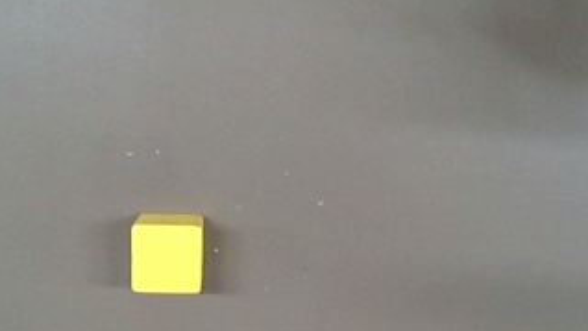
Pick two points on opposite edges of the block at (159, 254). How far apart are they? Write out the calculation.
True span ≈ 5.2 cm
Endpoints: (130, 254), (204, 254)
Span in pixels = 204 - 130 = 74 px
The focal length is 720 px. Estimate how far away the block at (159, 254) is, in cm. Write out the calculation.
Depth = focal length × true span / span in pixels = 720 × 5.2 / 74 = 50.6 cm
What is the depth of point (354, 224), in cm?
55.6
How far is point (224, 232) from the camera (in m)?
0.557
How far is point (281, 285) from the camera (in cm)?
56.3
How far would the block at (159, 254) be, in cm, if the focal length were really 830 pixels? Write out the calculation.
Depth = focal length × true span / span in pixels = 830 × 5.2 / 74 = 58.3 cm
